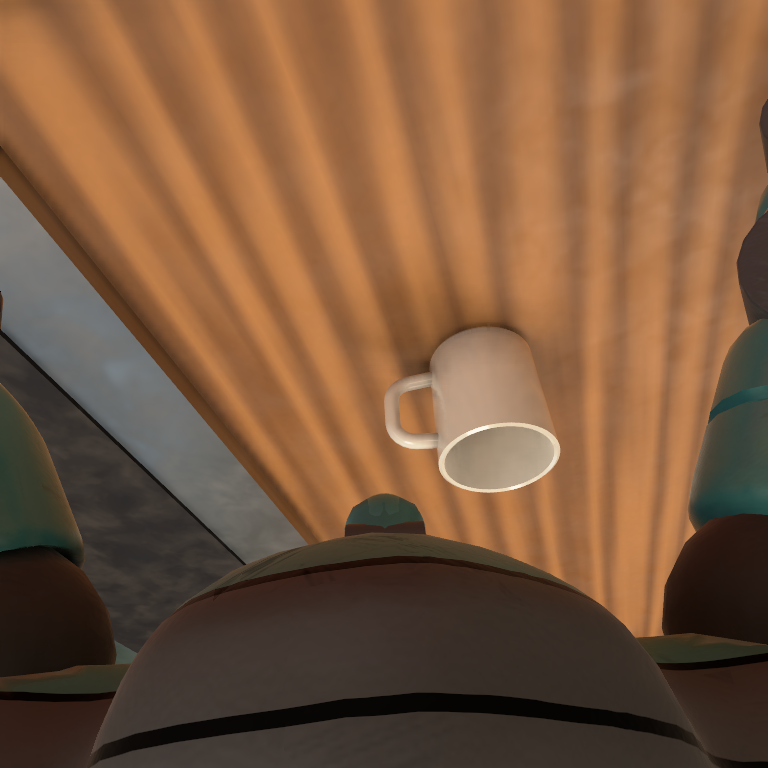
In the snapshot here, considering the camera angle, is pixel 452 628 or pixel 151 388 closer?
pixel 452 628

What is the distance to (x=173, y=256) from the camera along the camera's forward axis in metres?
0.424

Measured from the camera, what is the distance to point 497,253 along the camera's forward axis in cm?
43.4

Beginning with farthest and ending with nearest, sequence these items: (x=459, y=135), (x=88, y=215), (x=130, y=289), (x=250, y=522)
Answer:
(x=250, y=522) > (x=130, y=289) > (x=88, y=215) > (x=459, y=135)

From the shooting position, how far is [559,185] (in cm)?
39.8

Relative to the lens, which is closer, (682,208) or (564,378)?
(682,208)

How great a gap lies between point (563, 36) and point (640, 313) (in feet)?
0.719

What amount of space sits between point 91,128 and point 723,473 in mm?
382

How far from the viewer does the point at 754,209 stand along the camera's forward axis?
0.418m

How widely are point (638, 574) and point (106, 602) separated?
65.5cm

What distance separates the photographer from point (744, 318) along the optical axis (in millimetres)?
491

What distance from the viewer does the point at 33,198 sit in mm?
380

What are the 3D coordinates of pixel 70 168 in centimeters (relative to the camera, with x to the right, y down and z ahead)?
(-18.1, -12.4, 37.4)

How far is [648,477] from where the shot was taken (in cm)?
65.5

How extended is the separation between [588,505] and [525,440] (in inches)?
9.65

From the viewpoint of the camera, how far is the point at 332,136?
0.367 meters

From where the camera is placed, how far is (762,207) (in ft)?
0.275

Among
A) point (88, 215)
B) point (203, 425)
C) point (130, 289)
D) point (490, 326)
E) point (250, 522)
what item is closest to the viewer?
point (88, 215)

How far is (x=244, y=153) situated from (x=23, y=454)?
1.115 ft

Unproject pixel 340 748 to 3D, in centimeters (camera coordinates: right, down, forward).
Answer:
(-0.2, 1.5, 2.7)

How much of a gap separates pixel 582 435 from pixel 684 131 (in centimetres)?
29.3

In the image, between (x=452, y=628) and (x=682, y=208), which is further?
(x=682, y=208)

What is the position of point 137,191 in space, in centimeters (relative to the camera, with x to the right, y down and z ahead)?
(-14.7, -11.5, 38.7)
